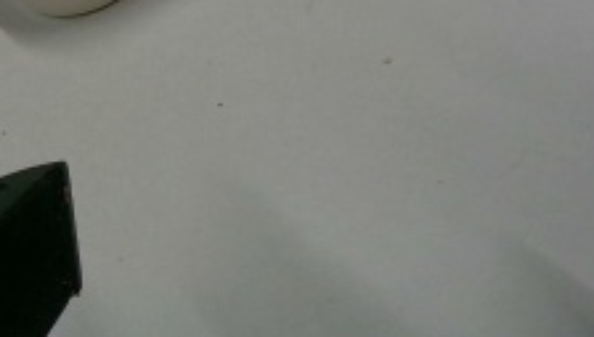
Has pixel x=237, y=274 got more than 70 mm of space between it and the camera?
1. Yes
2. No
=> 1
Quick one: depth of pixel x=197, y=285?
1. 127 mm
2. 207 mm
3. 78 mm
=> 1
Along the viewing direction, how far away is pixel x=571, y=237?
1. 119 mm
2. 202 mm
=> 1
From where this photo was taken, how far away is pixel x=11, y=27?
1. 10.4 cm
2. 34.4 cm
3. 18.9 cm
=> 3
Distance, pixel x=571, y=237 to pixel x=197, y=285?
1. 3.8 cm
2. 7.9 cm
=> 2
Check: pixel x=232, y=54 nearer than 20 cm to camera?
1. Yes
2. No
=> 1
